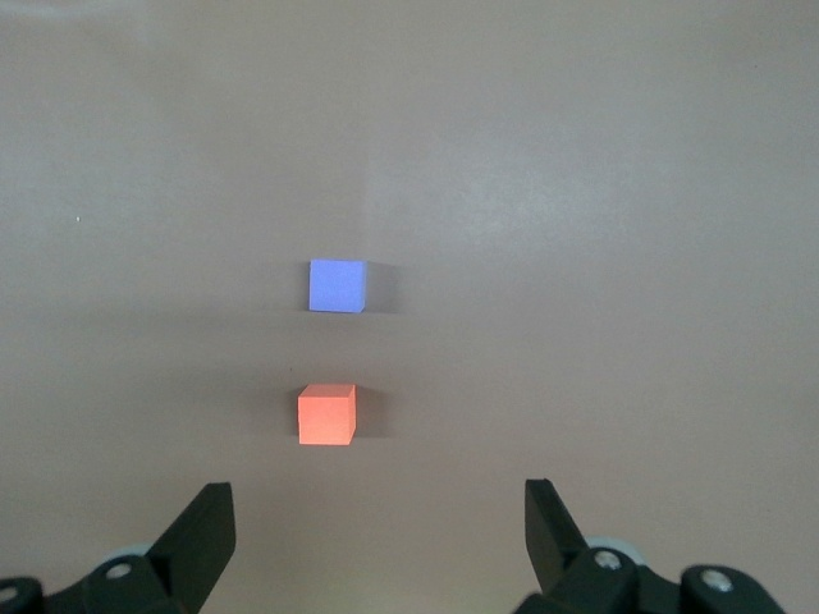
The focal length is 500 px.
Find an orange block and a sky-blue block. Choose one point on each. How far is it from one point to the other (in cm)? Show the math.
Orange block: pixel (325, 403), depth ≈ 59.9 cm
Sky-blue block: pixel (337, 280), depth ≈ 57.8 cm
Offset across the image ≈ 14.8 cm
Depth offset = 59.9 - 57.8 = 2.1 cm
Distance = √(offset across the image² + depth offset²) = √(14.8² + 2.1²) = 14.9 cm
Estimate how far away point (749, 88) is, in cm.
59.8
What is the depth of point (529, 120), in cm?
60.9
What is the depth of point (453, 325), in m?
0.644
